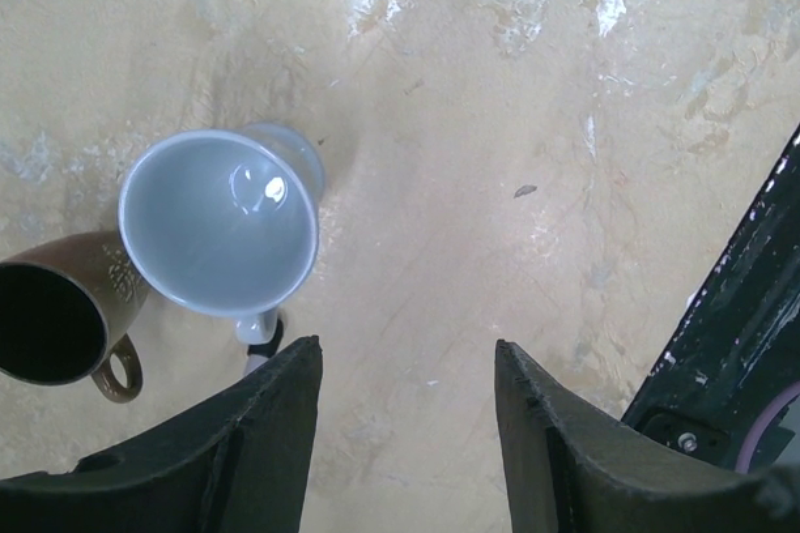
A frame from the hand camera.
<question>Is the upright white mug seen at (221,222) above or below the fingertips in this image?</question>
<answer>Above.</answer>
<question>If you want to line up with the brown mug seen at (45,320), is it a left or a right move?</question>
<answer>Left.</answer>
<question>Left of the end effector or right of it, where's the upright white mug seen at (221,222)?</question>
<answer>Left.</answer>
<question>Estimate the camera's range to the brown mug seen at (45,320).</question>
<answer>Roughly 30.4 centimeters.</answer>
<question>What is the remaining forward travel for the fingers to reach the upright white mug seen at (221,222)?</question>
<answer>Roughly 13.7 centimeters.</answer>
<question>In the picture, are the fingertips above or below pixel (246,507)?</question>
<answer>Above.</answer>
